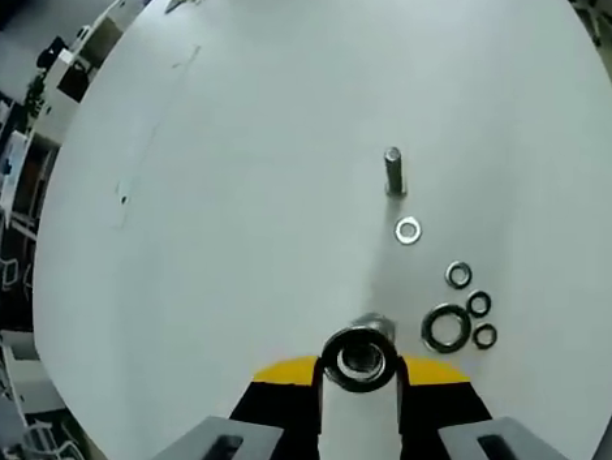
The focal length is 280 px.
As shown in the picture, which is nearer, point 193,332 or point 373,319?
point 373,319

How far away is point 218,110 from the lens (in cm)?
28.5

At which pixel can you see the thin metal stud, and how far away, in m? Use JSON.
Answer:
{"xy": [395, 171], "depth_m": 0.155}

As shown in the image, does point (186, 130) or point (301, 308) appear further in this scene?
point (186, 130)

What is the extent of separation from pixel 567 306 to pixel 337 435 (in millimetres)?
209

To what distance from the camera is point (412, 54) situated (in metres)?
0.219

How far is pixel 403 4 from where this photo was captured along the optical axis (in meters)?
0.240

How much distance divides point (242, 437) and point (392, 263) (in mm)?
158

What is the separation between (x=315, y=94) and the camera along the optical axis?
242 millimetres

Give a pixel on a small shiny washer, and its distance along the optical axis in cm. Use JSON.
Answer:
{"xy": [408, 231], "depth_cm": 18.8}

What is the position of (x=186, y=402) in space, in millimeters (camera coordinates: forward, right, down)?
(228, -134, 174)

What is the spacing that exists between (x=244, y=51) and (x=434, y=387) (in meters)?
0.386

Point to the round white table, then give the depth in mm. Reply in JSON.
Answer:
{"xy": [246, 179], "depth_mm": 246}

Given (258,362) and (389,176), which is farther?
(258,362)

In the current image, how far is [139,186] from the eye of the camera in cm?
31.0

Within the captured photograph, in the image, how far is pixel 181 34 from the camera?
15.57 inches

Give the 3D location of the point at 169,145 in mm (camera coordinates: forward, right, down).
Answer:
(303, -174, -103)

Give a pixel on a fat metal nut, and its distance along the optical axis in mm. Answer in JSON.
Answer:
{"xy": [360, 356], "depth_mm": 123}

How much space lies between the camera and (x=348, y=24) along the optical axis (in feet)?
0.837

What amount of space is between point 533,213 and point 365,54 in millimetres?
219

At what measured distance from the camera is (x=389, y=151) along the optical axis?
0.142 metres
